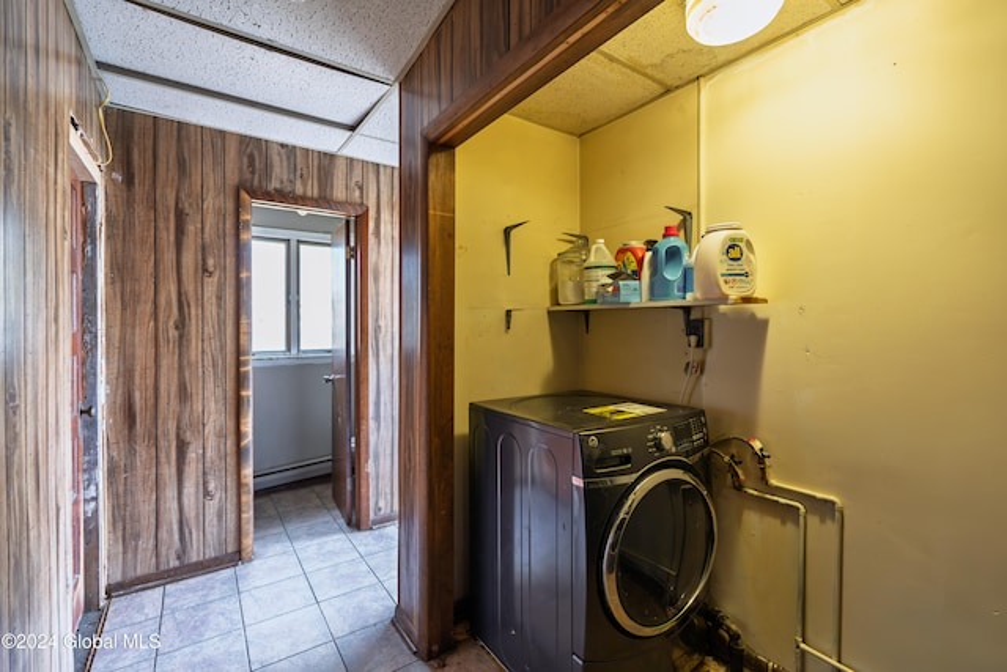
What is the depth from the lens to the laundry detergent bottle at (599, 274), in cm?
191.0
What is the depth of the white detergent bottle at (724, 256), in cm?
149.5
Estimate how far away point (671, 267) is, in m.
1.70
